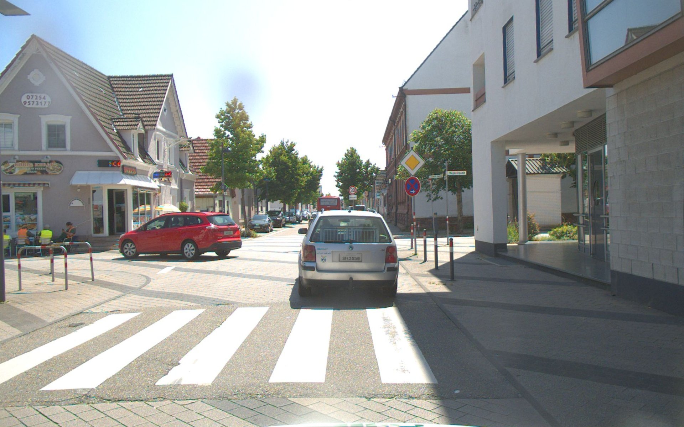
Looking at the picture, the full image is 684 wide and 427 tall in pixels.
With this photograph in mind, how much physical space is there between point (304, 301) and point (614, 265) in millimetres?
4926

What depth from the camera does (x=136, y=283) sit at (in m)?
13.0

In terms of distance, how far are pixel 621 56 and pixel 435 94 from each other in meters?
33.0

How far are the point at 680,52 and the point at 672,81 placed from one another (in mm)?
407

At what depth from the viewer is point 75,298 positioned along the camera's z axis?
10653 mm

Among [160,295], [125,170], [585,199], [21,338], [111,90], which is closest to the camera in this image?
[21,338]

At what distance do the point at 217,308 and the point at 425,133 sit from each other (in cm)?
2535

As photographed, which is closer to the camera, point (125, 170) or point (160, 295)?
point (160, 295)

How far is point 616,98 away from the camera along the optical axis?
890 centimetres

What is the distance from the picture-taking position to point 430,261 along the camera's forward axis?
15.7 m

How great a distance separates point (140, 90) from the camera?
3293 cm

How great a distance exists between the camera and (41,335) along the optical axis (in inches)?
300

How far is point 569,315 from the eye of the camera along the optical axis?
7.63 m

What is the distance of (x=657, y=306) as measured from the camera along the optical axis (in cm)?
782

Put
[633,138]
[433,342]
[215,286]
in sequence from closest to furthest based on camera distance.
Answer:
[433,342] < [633,138] < [215,286]

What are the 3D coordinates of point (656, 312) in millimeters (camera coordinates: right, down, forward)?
(3990, 1269, 7437)

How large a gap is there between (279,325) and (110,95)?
27926mm

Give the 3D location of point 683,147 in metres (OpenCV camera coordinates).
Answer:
(4.18, -0.74, 7.15)

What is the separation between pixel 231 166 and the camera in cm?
4055

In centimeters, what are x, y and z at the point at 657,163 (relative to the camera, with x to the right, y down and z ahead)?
(419, -60, 777)

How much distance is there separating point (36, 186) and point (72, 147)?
227 centimetres

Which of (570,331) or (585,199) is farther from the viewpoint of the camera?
(585,199)

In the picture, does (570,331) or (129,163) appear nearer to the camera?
(570,331)
